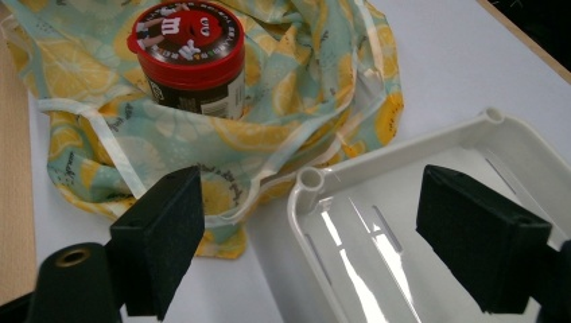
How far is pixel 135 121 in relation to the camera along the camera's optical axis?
0.520 ft

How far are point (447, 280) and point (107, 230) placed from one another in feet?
0.724

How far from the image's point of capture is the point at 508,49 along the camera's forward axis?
342 mm

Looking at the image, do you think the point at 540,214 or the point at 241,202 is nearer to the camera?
the point at 241,202

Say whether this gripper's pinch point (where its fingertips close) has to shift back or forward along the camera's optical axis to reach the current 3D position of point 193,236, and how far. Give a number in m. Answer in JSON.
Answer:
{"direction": "back", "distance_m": 0.027}

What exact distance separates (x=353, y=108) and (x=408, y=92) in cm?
8.9

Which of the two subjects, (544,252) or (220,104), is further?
(220,104)

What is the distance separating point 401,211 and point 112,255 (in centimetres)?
19.5

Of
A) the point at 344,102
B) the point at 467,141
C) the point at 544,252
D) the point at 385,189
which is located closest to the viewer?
the point at 544,252

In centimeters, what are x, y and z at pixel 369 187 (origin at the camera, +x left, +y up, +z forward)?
(-6.3, -2.0, 21.9)

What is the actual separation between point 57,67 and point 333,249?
206mm

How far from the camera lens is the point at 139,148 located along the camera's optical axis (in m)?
0.157

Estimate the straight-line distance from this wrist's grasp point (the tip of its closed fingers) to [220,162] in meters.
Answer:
0.064

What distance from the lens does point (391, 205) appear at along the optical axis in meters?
0.214

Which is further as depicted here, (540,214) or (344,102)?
(540,214)

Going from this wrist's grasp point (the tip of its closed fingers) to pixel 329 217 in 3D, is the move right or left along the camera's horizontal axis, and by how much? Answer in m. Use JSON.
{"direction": "right", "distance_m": 0.022}

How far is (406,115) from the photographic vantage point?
0.265 metres

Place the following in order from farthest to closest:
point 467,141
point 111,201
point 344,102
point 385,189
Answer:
point 467,141 → point 385,189 → point 344,102 → point 111,201

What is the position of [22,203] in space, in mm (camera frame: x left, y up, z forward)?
(165, -27, 182)

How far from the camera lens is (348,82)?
0.200m

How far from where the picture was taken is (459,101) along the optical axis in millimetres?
284

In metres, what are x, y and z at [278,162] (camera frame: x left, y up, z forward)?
(0.004, 0.000, 0.161)

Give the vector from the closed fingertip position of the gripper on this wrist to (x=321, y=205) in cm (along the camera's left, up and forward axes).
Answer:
(-1.7, -2.4, 9.4)

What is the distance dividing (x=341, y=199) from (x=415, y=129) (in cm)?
10.4

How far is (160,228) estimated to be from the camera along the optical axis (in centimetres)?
6.7

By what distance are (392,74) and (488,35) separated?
20.8 centimetres

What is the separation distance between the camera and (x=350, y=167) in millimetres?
189
